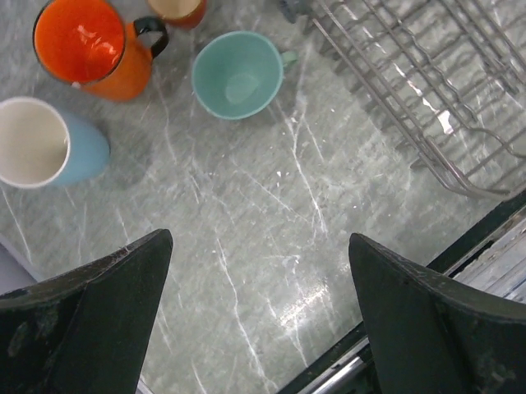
> If the robot picked up the large orange mug at pixel (x=92, y=51), which horizontal direction would it need to carry it to reach the mint green mug at pixel (x=238, y=69)?
right
> I need the mint green mug at pixel (x=238, y=69) at the light blue mug at pixel (x=50, y=147). Do I move it left or right in the picture?
left
> Does the mint green mug at pixel (x=238, y=69) stay within the width that fits between gripper fingers opened to 0.2 metres? Answer yes or no.
yes
> In the image, is the light blue mug at pixel (x=50, y=147) up or down from the dish rack at pixel (x=436, y=67)?
down
> which direction does the mint green mug at pixel (x=238, y=69) need to be dragged to reach the dish rack at pixel (x=436, y=67), right or left?
right
> The light blue mug at pixel (x=50, y=147) doesn't move. Which direction in the frame, up or down, does the mint green mug at pixel (x=238, y=69) have to travel to reach it?
down
